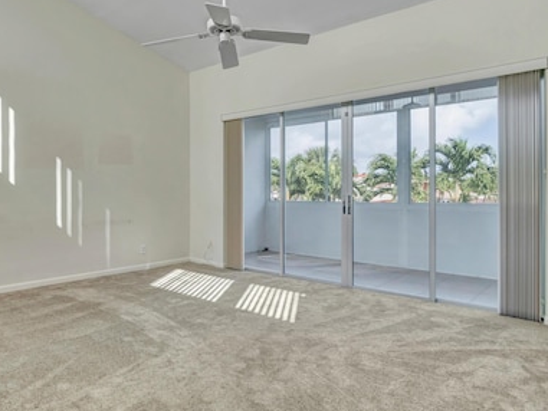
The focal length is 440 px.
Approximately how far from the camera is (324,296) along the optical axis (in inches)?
201

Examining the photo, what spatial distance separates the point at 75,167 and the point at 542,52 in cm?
533

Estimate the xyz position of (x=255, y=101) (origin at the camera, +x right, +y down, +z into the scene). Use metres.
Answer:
(-0.28, -1.50, 6.18)

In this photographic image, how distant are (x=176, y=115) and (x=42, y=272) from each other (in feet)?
9.95

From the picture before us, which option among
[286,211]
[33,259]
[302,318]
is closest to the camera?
[302,318]

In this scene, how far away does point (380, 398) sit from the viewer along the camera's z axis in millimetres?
2742

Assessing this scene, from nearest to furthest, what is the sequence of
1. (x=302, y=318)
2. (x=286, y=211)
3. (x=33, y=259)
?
(x=302, y=318), (x=33, y=259), (x=286, y=211)

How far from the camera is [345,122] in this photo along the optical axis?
5498mm

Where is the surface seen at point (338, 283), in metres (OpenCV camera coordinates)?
(0.78, 0.96, 5.66)

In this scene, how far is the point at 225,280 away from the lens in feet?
19.3

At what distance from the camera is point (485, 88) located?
4.60 m

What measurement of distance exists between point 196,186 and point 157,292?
227 cm

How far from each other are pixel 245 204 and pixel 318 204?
1128mm

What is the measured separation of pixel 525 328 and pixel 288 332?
82.2 inches

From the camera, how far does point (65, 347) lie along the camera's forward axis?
343 cm

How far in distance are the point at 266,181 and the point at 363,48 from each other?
93.5 inches

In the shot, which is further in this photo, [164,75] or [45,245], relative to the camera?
[164,75]

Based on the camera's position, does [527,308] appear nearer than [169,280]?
Yes

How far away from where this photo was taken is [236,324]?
4.11 meters

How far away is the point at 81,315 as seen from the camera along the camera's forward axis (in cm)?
424

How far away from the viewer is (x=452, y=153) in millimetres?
4856

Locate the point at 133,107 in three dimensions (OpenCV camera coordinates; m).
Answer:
(-2.08, -1.45, 6.20)

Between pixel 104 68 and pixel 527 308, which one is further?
pixel 104 68
